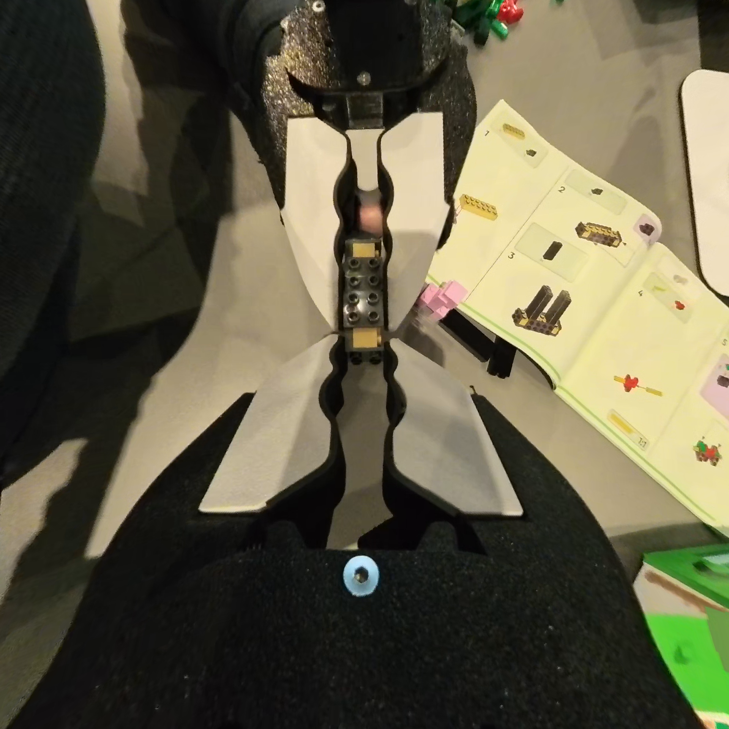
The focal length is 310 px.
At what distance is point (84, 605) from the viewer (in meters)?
0.049

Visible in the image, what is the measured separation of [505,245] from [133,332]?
0.293 meters

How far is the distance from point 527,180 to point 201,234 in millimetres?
272

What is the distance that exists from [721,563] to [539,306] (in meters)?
0.241

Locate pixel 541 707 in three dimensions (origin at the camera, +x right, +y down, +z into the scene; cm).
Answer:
(2.2, 4.2, 3.8)

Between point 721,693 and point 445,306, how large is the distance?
283 millimetres

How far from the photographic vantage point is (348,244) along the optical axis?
135 millimetres

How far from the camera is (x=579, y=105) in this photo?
0.282 metres

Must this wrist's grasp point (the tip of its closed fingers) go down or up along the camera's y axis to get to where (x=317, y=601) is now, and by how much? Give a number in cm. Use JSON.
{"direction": "down", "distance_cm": 4.6}

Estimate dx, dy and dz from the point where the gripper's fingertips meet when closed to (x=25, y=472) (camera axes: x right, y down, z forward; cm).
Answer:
(-21.8, 7.9, 5.3)

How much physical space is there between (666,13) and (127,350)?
584 mm

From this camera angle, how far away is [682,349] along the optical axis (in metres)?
0.275

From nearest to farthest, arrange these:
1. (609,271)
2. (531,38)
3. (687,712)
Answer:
1. (687,712)
2. (609,271)
3. (531,38)

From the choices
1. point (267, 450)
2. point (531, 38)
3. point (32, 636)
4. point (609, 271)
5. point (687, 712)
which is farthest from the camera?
point (531, 38)

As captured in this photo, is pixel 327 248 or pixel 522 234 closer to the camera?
pixel 327 248

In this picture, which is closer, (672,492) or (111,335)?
(111,335)

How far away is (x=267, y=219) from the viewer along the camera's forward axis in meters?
0.232

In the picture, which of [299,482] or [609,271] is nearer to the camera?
[299,482]

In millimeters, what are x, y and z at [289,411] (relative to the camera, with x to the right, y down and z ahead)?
(-21, 13, 87)

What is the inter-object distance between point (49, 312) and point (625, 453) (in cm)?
45.0

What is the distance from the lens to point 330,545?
0.725 feet

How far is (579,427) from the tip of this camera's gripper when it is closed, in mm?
223

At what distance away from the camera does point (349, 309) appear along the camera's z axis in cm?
12.5

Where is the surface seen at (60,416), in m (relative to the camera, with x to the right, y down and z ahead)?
(-0.201, 0.034, 0.202)

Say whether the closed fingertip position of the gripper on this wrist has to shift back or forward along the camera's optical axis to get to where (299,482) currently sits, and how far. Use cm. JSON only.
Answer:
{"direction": "back", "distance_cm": 7.5}

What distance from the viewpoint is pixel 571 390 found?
25.5 cm

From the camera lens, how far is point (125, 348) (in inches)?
8.30
